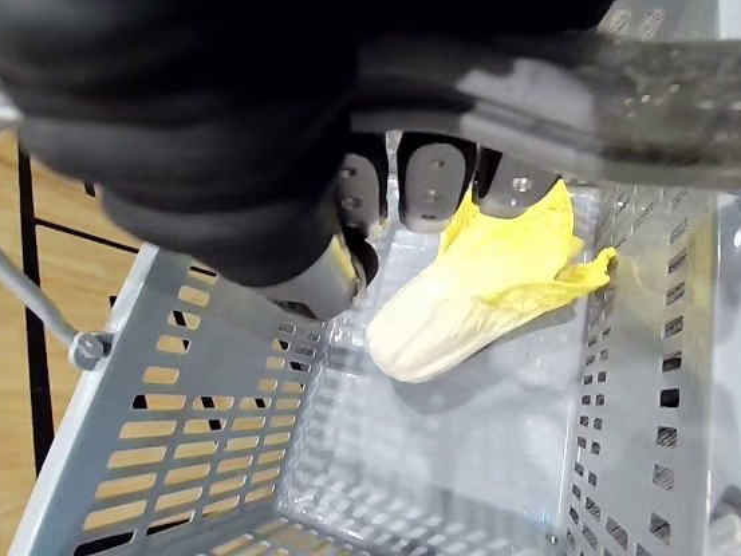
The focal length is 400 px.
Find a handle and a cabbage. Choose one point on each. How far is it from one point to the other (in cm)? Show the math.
Handle: at (641, 74), depth ≈ 5.6 cm
Cabbage: at (481, 295), depth ≈ 27.5 cm
Difference in the image plane ≈ 6.9 cm
Depth difference = 27.5 - 5.6 = 21.9 cm
Straight-line distance = √(difference in the image plane² + depth difference²) = √(6.9² + 21.9²) = 23.0 cm
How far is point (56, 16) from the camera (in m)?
0.039
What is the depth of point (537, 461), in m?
0.288
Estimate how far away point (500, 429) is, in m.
0.301
